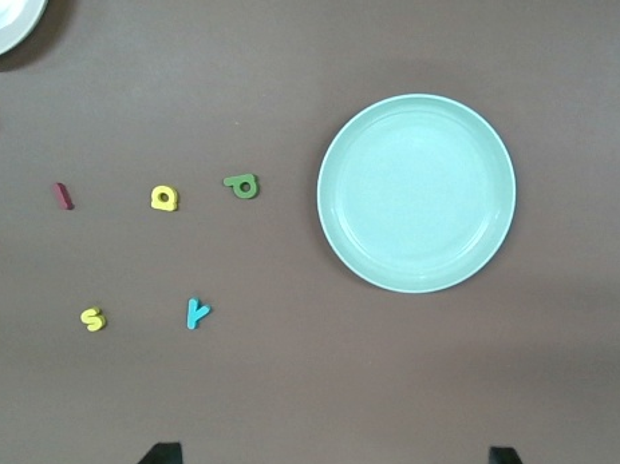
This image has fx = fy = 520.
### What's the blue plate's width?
Roughly 19.8 cm.

